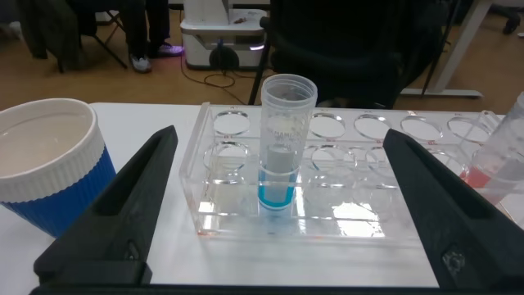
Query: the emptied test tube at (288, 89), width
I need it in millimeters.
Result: 26 mm.
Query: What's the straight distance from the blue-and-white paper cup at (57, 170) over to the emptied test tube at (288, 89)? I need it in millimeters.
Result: 139 mm.
